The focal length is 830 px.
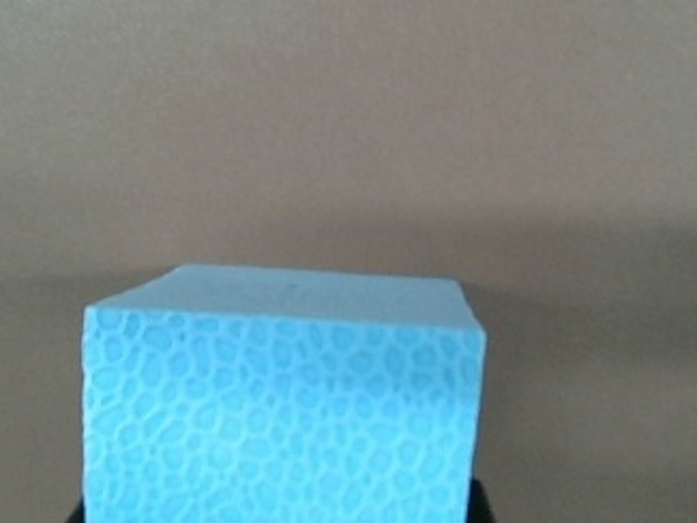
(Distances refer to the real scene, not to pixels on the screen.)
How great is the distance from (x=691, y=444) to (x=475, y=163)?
0.258 feet

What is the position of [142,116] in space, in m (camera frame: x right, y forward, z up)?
(-0.043, 0.173, 0.031)

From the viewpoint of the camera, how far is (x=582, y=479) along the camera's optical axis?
0.186 meters

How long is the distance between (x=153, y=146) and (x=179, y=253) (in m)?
0.024

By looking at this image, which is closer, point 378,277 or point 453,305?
point 453,305

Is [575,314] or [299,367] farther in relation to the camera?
[575,314]

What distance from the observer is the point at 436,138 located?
0.172 m

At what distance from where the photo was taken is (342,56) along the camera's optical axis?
6.67 inches

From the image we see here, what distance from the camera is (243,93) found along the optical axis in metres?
0.172

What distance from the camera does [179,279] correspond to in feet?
0.527

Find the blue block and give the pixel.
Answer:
(282,483)

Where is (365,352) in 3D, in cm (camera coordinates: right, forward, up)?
(0.3, 12.4, -1.3)

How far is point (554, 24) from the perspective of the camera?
0.166m

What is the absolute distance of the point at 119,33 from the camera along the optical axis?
170mm

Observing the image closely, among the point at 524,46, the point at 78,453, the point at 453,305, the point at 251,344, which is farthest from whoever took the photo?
the point at 78,453

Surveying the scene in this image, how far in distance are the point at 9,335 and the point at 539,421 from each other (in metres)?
0.118

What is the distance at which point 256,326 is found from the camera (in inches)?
4.87

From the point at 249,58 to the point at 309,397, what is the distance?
0.256 ft
